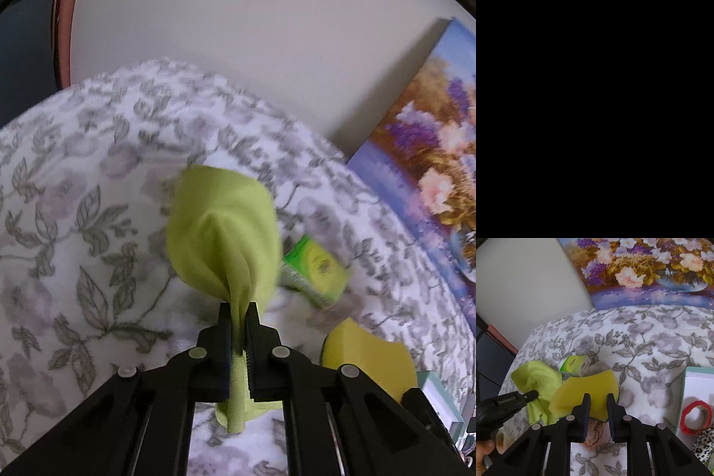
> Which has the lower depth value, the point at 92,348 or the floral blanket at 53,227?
The point at 92,348
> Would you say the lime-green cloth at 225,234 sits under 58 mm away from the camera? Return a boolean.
False
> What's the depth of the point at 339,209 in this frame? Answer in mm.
287 mm
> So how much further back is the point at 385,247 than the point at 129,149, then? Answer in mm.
49 mm
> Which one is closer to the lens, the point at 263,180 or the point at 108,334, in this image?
The point at 108,334
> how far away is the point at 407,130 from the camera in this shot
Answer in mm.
251 mm
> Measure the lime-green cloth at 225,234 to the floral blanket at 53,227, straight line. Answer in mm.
179 mm
